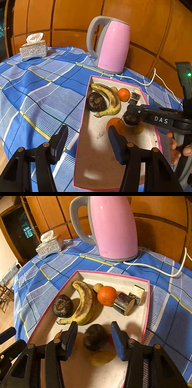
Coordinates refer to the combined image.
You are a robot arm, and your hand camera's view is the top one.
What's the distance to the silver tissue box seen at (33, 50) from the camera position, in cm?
Around 37.9 centimeters
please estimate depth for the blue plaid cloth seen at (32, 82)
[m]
Around 0.243 meters
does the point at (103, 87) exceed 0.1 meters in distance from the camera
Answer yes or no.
Yes
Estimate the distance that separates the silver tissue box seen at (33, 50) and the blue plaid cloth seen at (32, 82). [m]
Around 0.292 meters
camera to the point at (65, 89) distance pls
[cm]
Around 26.3 centimeters
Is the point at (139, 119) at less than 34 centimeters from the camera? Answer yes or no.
Yes
